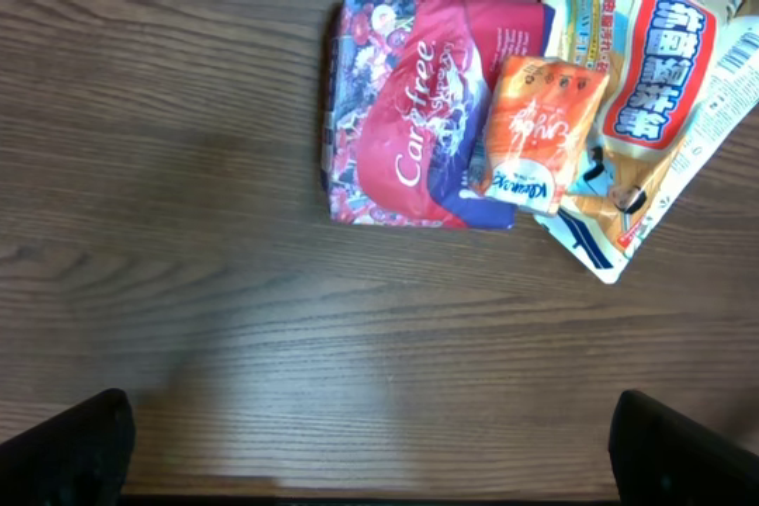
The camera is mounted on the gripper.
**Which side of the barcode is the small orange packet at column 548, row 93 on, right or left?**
left

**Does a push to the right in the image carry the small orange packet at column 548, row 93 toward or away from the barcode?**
toward

